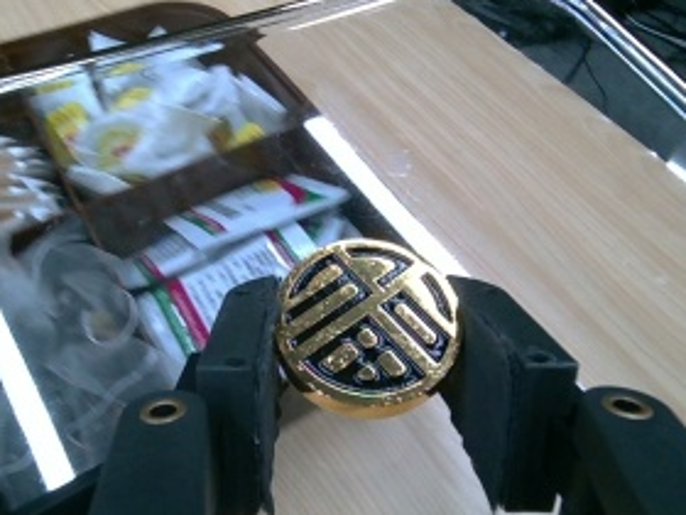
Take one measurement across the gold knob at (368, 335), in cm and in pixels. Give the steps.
Real size ≈ 3.1 cm
Opposite edges: (368, 241), (368, 415)
Apparent size = 415 − 241 = 174 px
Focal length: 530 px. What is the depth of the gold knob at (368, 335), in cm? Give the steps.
Depth = focal length × real size / apparent size = 530 × 3.1 / 174 = 9.4 cm
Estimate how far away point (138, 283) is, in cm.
23.0
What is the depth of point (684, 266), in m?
0.319
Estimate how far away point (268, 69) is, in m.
0.302
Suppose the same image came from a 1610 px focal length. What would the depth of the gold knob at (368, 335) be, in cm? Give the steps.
Depth = focal length × real size / apparent size = 1610 × 3.1 / 174 = 28.7 cm
